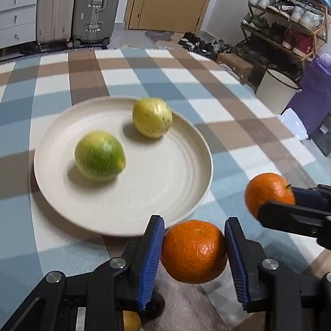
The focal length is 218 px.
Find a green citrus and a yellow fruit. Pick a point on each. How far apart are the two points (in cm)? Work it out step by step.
Green citrus: at (99, 156), depth ~ 18.4 cm
Yellow fruit: at (152, 117), depth ~ 24.4 cm
Difference across the image ~ 6.0 cm
Depth difference = 24.4 - 18.4 = 6.0 cm
Straight-line distance = sqrt(difference across the image**2 + depth difference**2) = sqrt(6.0**2 + 6.0**2) = 8.5 cm
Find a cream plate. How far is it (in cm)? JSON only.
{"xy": [185, 199], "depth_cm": 22.5}
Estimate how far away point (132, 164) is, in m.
0.240
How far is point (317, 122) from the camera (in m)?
1.299
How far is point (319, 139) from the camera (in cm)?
136.1
